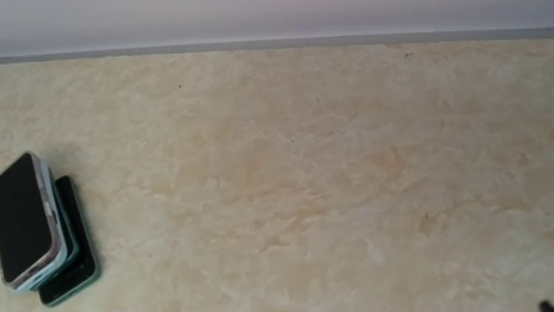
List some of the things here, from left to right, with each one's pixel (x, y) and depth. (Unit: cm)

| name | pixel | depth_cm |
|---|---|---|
| black smartphone | [32, 240] | 43.9 |
| black smartphone | [83, 270] | 44.3 |

